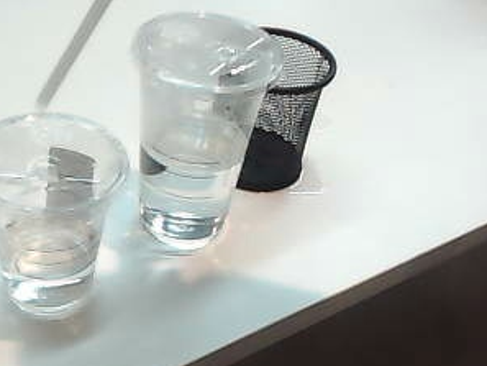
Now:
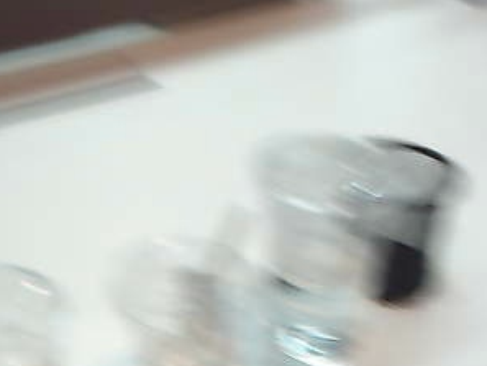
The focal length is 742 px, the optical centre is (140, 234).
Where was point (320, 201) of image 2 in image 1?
[195, 79]
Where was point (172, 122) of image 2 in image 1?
[51, 2]
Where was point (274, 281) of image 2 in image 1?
[142, 159]
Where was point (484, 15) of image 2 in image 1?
out of view
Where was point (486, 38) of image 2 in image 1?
out of view
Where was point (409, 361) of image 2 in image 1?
[274, 246]
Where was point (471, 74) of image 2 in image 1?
out of view
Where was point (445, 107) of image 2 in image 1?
[325, 3]
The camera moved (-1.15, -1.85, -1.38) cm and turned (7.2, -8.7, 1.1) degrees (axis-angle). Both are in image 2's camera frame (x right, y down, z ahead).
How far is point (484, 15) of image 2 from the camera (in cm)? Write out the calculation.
In image 1: out of view, so can't triangulate
Estimated depth ≈ 108.1 cm
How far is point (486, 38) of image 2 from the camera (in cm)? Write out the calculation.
In image 1: out of view, so can't triangulate
Estimated depth ≈ 101.4 cm
